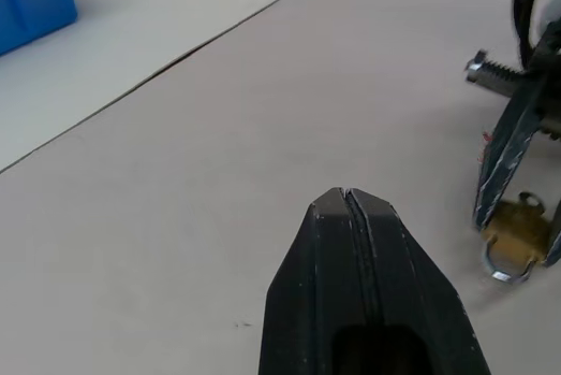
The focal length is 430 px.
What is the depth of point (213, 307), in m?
0.171
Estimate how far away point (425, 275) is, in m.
0.067
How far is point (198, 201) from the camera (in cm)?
20.9
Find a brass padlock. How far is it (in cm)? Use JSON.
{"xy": [515, 234], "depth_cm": 15.9}
